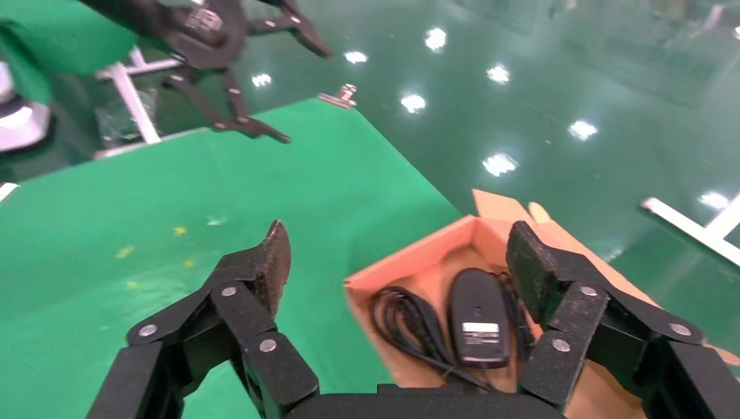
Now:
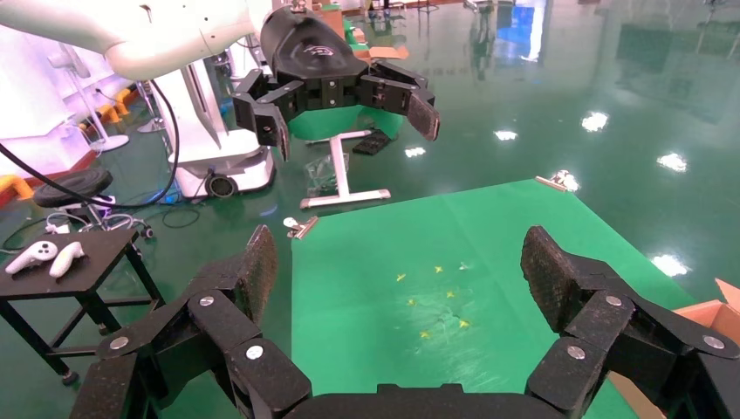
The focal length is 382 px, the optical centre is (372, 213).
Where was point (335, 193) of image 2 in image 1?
[140, 139]
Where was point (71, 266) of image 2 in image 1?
out of view
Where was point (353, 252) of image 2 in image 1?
[59, 228]
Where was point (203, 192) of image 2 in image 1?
out of view
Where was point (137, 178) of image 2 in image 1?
out of view
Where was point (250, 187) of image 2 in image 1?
[14, 145]
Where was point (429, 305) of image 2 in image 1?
[157, 284]
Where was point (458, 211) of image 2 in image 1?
[219, 149]
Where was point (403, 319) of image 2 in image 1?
[115, 312]
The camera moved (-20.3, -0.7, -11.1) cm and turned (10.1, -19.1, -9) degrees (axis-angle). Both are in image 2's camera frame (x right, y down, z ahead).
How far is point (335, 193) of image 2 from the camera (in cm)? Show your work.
In image 1: (140, 139)
Lens distortion: small
Without the rotation = (140, 139) rotated by (-10.1, 19.1, 9) degrees = (299, 191)
Parallax in x = 299 − 335 = -36 px
Pixels from centre = 299 − 372 = -73 px
Depth = (focal length × move right − pixels from centre × move ahead) / parallax = (382 × (-20.3) − (-73) × (-11.1)) / (-36) = (-7754.6 − 810.3) / (-36) = -8564.9 / (-36) = 237.9 cm
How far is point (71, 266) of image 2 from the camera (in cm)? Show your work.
In image 1: out of view, so can't triangulate
Depth ≈ 114.1 cm
